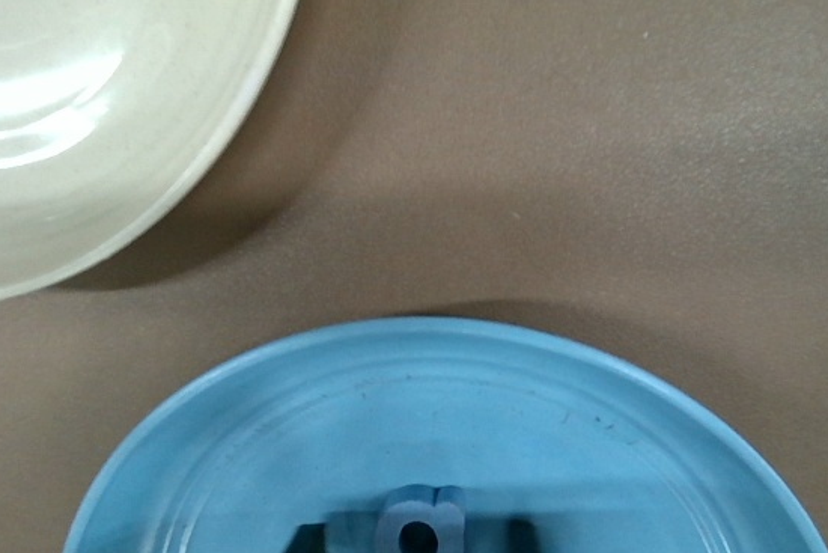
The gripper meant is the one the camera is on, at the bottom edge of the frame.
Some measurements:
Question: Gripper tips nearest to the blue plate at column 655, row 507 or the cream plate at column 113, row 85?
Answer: blue plate

